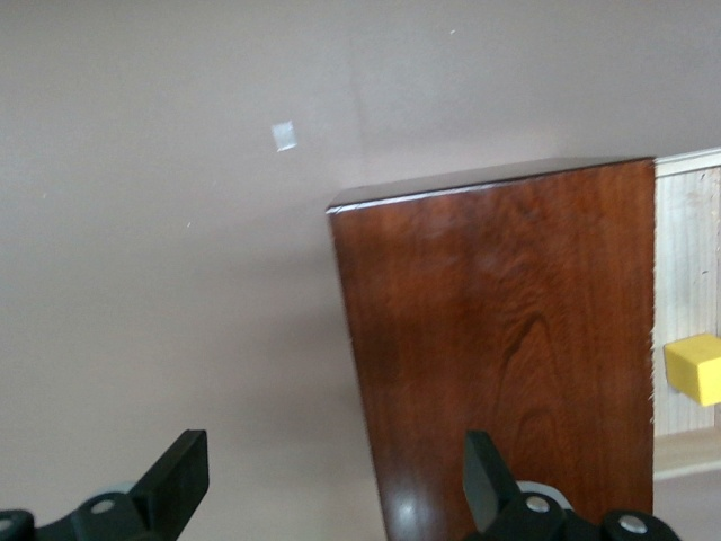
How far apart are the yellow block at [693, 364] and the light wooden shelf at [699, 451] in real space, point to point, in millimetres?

The distance of the yellow block at [693, 364] from the light wooden shelf at [699, 451] is about 110 millimeters.

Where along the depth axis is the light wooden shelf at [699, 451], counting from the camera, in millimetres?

The camera is separated from the light wooden shelf at [699, 451] by 464 millimeters.

